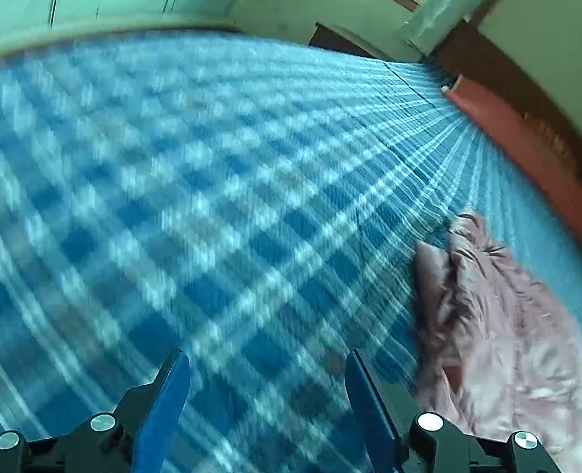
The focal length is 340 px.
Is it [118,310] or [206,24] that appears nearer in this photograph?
[118,310]

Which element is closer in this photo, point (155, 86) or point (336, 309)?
point (336, 309)

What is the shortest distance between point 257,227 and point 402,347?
0.12 m

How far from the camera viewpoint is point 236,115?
28.7cm

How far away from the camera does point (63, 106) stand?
199 mm

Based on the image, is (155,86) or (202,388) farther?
(155,86)

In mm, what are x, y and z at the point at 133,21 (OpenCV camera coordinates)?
(-893, -1326, 1596)

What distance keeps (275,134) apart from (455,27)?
1.94 m

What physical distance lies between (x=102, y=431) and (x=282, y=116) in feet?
1.02

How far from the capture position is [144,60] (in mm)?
289

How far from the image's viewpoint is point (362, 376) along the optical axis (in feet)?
0.32

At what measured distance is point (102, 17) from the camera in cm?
139.8

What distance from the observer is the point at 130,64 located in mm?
273

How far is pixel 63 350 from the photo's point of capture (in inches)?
4.43

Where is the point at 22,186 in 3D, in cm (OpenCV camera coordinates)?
(-14.8, -3.3, 14.7)

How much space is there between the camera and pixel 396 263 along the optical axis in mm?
260

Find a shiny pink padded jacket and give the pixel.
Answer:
(506, 335)

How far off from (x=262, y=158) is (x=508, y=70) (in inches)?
76.99
